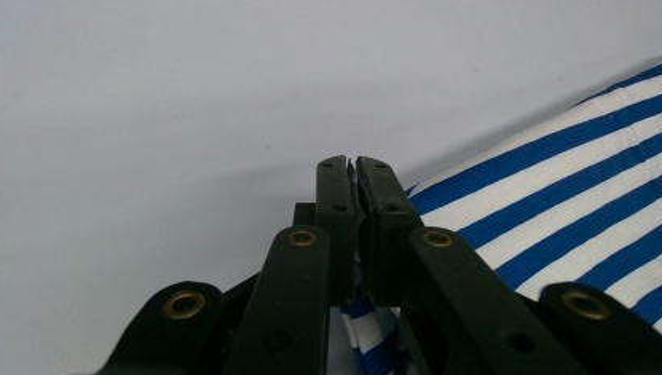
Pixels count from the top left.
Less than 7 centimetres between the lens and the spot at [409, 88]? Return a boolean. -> False
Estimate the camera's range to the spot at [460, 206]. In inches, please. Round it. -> 6
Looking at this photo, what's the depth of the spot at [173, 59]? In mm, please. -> 154
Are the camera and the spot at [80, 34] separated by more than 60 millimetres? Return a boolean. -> True
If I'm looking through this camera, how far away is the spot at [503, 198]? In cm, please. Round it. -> 16
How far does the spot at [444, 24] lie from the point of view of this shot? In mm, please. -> 195
